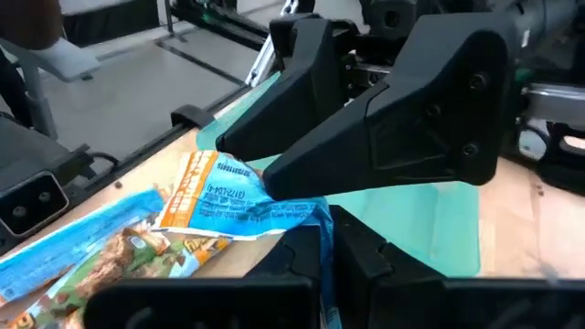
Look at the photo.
Question: Does the gap between the lens and the spot at pixel x=53, y=170 exceed 0.1 meters? True or false?
Answer: true

Question: How far from the camera would you say the spot at pixel x=13, y=100 is (meters)?
Answer: 0.803 meters

Question: What depth does the camera see the spot at pixel x=139, y=52 at (meters)?
Answer: 2.129 meters

Question: How long would a straight line from the spot at pixel x=13, y=100 to the spot at pixel x=53, y=170 be (meters)?
Answer: 0.825 meters

